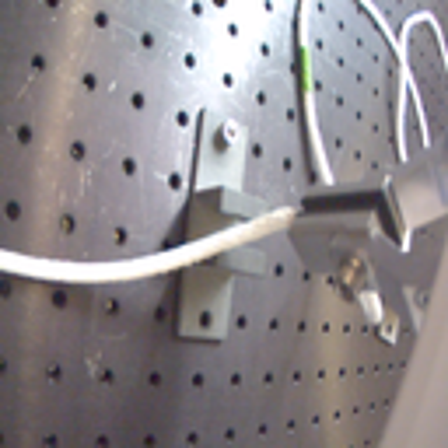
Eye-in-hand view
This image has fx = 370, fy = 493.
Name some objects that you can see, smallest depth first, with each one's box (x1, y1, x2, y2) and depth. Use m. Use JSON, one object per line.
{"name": "white cable", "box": [0, 206, 298, 284], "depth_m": 0.132}
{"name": "gray metal bracket", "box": [178, 112, 266, 340], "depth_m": 0.159}
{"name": "gray metal connector block", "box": [214, 248, 266, 276], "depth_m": 0.163}
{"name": "gray metal connector block", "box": [196, 186, 270, 220], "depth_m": 0.163}
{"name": "silver metal screw", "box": [220, 119, 238, 147], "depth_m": 0.188}
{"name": "white cable", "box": [298, 0, 336, 186], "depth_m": 0.229}
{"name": "white cable", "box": [357, 0, 430, 161], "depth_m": 0.284}
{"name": "gray metal bracket", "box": [378, 308, 399, 346], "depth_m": 0.284}
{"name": "white cable", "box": [396, 10, 448, 154], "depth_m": 0.360}

